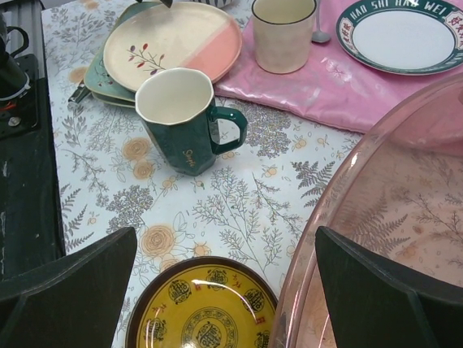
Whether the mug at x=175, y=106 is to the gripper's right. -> no
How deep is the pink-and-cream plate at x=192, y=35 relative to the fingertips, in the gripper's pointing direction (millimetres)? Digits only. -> 421
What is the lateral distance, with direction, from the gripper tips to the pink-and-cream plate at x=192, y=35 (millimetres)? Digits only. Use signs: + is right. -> -56
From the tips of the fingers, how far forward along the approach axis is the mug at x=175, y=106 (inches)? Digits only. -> 8.1
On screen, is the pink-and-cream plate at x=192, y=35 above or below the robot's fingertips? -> above
